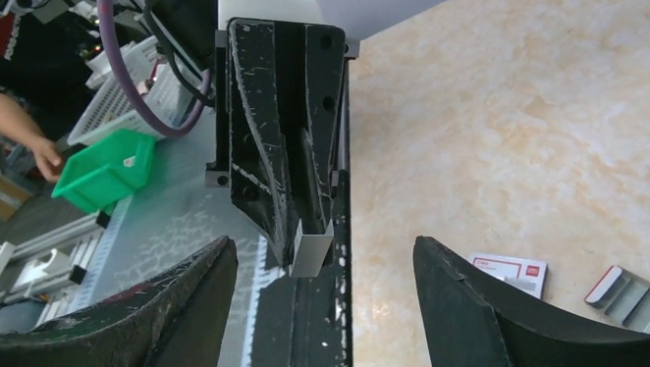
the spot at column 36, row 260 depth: 876 millimetres
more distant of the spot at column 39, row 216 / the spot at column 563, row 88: The spot at column 39, row 216
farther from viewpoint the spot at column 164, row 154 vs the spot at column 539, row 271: The spot at column 164, row 154
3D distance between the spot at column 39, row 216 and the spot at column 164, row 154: 2985 millimetres
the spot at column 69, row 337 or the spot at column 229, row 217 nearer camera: The spot at column 69, row 337
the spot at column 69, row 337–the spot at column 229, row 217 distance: 591 millimetres
